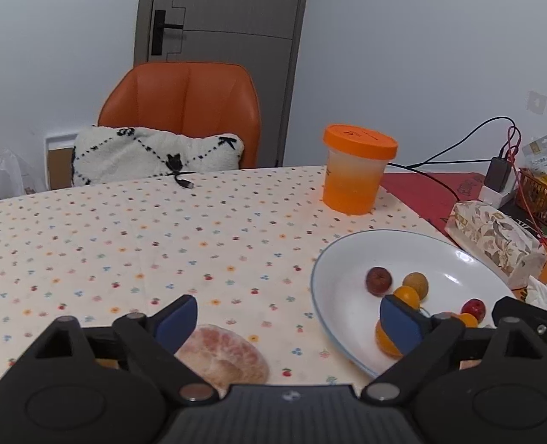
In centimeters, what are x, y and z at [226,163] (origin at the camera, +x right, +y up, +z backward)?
(-11.6, 14.1, -76.5)

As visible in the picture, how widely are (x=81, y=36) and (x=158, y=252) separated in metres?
1.45

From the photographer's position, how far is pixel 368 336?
0.23 metres

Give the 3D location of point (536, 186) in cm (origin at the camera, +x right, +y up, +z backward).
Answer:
(56.8, 7.8, -51.4)

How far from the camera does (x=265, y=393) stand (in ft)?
0.19

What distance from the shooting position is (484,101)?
71.0 cm

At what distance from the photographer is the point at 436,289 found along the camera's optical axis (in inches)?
11.06

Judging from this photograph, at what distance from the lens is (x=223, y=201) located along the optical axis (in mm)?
418

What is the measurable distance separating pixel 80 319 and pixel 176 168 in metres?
0.59

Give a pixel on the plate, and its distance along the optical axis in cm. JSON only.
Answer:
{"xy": [336, 263], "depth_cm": 27.6}

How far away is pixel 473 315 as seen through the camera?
0.731ft

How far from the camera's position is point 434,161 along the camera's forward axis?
3.014 feet

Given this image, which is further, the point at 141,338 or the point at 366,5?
the point at 366,5

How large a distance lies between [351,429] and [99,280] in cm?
27.4

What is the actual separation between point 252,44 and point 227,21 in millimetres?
186

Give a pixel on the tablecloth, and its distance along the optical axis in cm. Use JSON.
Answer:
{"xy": [122, 246], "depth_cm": 30.7}

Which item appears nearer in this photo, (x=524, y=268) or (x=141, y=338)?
(x=141, y=338)

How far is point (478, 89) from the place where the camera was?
0.72m

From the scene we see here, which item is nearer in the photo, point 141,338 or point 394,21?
point 141,338
